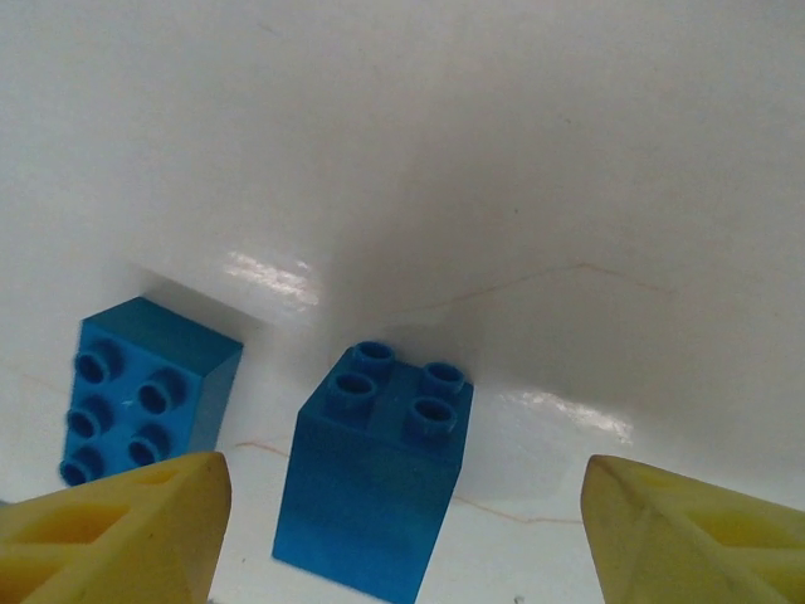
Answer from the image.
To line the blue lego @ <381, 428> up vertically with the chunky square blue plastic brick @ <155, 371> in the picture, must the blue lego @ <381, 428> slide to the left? Yes
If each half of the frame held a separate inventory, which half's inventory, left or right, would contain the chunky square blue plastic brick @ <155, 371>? Left
